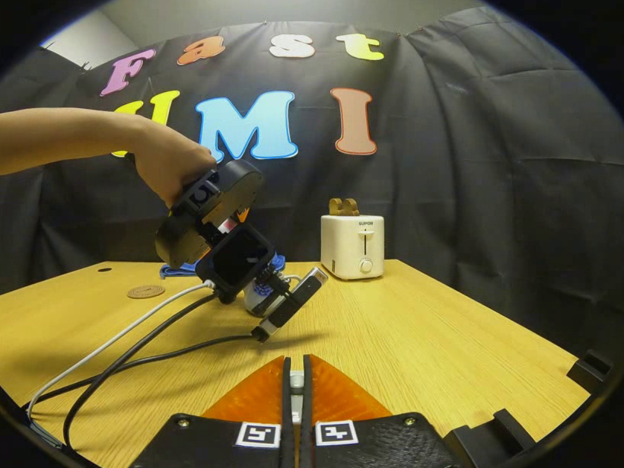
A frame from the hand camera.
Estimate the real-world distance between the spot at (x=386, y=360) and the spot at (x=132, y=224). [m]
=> Around 0.916 metres
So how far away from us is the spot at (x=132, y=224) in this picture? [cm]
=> Around 71.8 centimetres
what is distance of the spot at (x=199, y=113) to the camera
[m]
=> Around 0.699 metres
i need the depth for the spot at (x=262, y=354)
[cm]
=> Around 25.2 centimetres
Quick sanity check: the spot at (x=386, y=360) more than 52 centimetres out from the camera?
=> No
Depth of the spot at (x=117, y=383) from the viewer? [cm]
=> Around 14.3 centimetres
